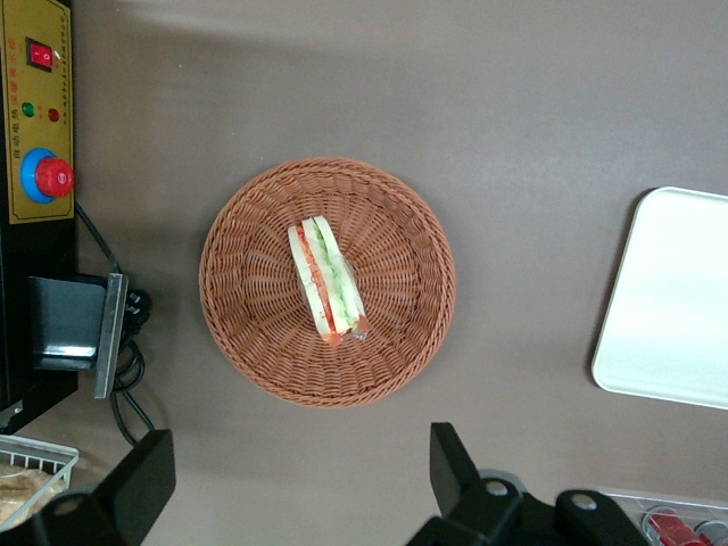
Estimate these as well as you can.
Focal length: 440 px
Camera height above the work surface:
54.5 centimeters
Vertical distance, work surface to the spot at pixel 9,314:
11.6 centimeters
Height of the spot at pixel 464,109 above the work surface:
0.0 centimeters
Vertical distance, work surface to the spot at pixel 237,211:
5.3 centimeters
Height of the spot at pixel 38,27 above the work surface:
6.5 centimeters
